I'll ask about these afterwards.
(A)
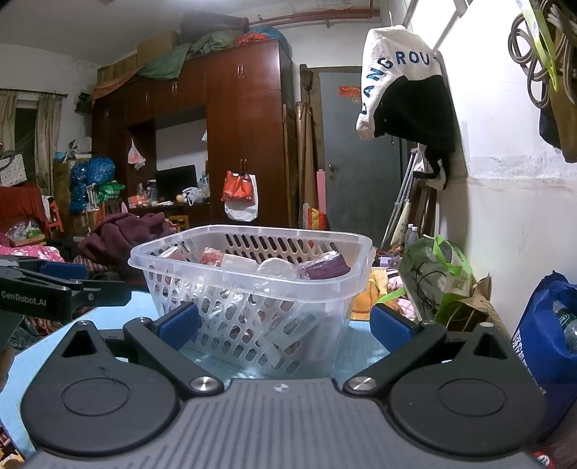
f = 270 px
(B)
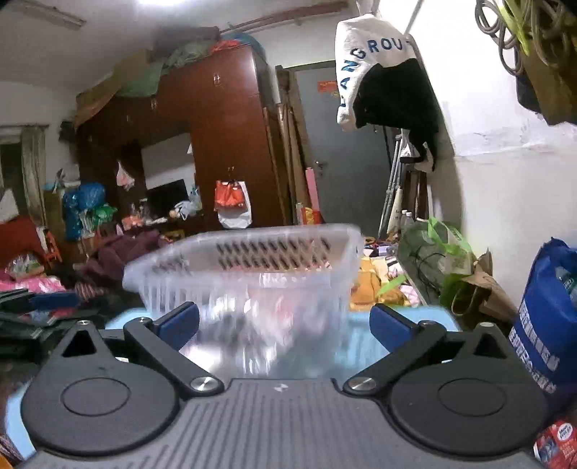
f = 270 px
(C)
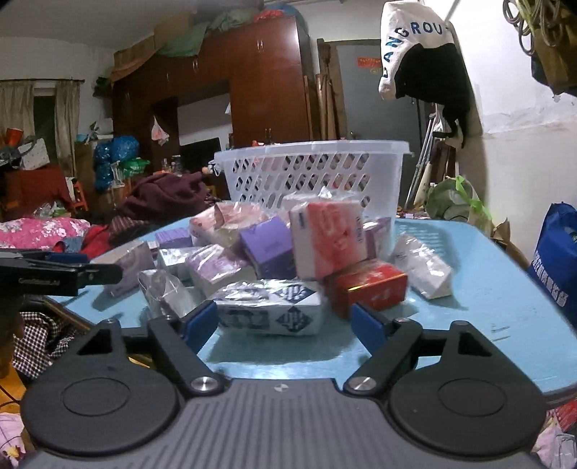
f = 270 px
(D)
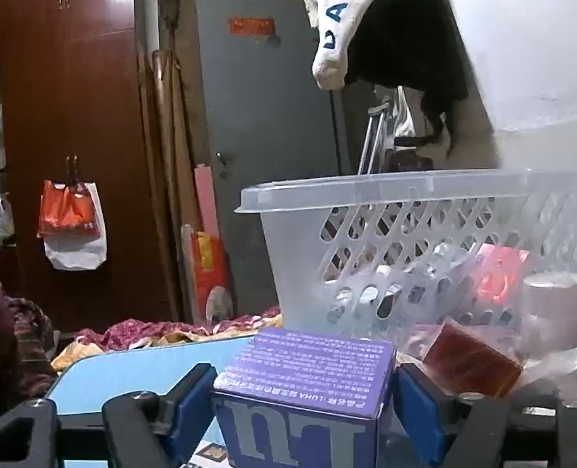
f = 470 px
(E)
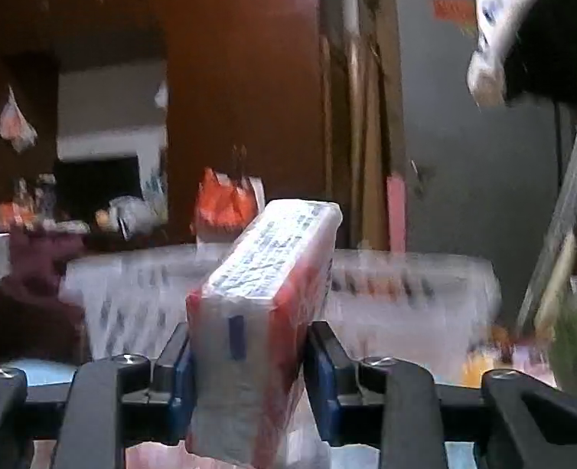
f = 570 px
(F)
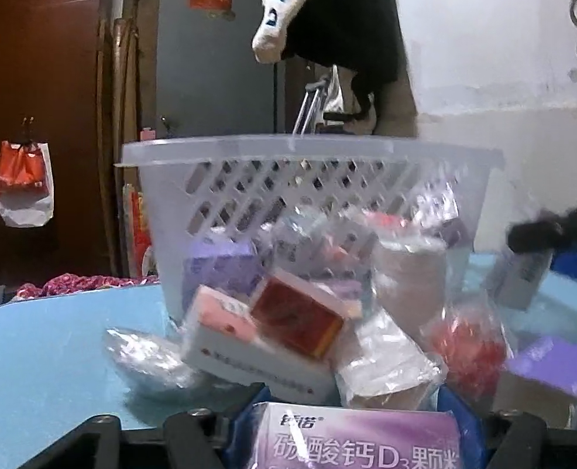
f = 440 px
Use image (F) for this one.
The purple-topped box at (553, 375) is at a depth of 13.9 centimetres.
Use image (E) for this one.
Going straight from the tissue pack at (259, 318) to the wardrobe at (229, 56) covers 260.3 centimetres.
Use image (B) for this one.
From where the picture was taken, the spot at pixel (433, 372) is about 5.3 centimetres away.
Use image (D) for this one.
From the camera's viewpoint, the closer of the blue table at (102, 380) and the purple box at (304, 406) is the purple box.
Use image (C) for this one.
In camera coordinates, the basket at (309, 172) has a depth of 32.9 centimetres.
